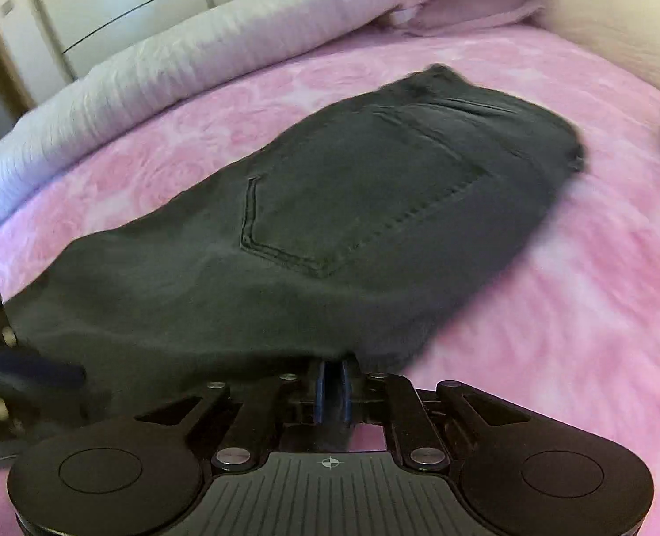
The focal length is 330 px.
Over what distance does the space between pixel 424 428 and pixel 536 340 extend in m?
0.149

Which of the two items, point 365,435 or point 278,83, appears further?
point 278,83

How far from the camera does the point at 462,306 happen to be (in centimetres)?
17.1

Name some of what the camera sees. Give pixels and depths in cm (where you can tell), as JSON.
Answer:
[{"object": "rolled pale quilt", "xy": [176, 59], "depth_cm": 40.1}, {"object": "jeans", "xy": [353, 206]}]

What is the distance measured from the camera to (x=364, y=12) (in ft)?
1.467

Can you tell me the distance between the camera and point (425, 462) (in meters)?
0.054

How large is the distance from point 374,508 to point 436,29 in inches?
29.23

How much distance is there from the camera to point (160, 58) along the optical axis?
0.393 metres

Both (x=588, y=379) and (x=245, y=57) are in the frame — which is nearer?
(x=588, y=379)

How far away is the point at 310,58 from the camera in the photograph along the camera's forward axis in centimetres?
45.4

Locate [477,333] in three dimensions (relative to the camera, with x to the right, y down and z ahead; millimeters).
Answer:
(89, 38, 178)

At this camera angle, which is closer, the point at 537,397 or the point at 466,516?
the point at 466,516

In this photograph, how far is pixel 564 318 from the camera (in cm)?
17.3

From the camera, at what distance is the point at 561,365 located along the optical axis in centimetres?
15.8

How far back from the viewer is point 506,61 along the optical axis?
411mm

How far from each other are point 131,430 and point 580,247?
288 millimetres

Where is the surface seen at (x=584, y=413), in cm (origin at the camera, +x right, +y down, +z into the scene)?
(15.9, 8.6, 14.0)

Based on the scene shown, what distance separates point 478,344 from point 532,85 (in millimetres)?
418
